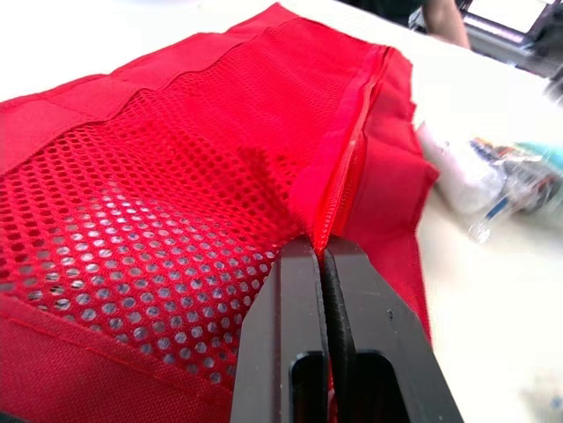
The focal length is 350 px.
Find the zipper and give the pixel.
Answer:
(347,159)

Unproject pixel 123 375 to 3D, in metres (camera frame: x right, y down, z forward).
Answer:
(-0.033, 0.034, 0.071)

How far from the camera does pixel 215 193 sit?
117 millimetres

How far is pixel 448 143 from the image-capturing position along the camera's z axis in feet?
0.71

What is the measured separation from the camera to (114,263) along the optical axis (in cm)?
8.6

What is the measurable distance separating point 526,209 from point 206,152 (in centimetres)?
19.1

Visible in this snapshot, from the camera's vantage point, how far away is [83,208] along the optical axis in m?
0.10

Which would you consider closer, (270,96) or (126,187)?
(126,187)

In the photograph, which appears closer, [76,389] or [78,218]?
[76,389]

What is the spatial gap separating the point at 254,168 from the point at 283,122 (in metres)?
0.03

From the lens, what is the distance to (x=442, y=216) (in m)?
0.18

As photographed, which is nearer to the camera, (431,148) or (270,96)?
(270,96)

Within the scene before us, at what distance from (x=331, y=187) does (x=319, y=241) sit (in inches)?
1.11

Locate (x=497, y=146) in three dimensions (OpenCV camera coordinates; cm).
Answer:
(14.1, -4.3, 22.4)

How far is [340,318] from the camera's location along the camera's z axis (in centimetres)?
6.3

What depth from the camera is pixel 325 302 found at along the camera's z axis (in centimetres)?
7.1

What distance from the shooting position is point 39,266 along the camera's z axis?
79 millimetres
